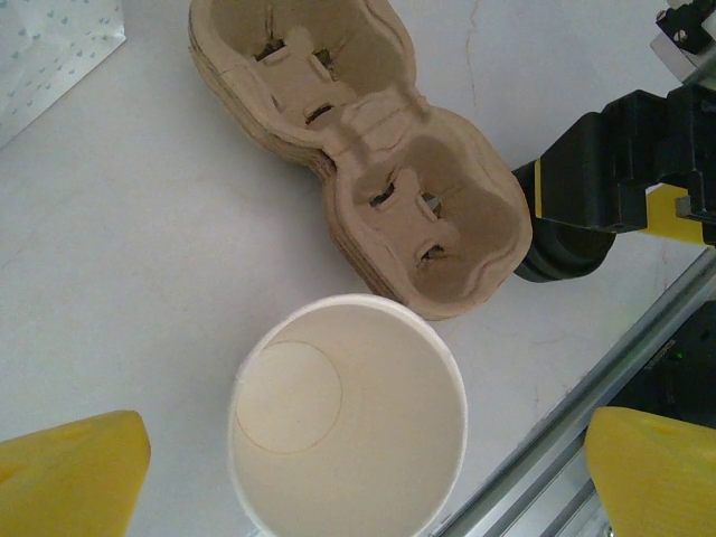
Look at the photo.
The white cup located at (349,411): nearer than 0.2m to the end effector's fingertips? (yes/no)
yes
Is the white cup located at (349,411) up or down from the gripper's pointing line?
down
